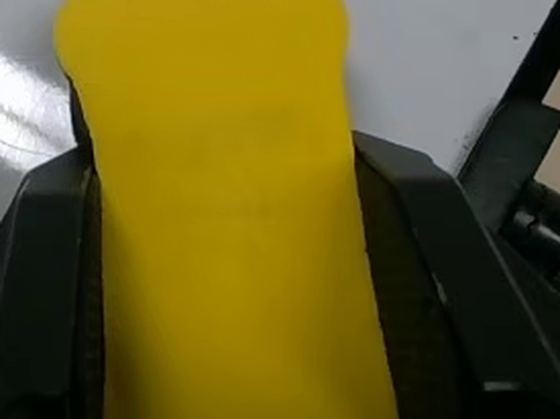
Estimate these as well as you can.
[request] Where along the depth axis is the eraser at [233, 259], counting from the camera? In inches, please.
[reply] 3.5
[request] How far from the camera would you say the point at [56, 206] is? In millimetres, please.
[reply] 80
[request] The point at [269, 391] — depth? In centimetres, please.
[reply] 8.4
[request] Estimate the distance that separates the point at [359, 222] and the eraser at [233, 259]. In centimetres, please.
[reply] 1.5
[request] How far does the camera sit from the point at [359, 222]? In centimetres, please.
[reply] 9.3
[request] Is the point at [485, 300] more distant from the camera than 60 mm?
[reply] yes
